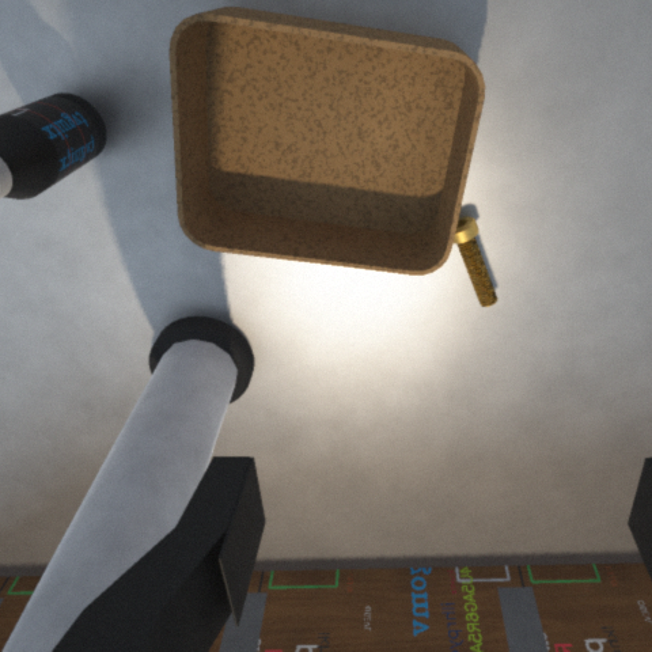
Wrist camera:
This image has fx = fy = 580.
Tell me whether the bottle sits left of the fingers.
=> yes
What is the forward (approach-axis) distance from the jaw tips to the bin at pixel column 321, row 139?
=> Approximately 32.6 centimetres.
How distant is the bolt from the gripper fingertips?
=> 32.8 centimetres in a straight line.
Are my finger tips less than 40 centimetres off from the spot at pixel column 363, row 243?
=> yes
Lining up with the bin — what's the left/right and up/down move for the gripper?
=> Go 7.1 centimetres left and 1.7 centimetres up.
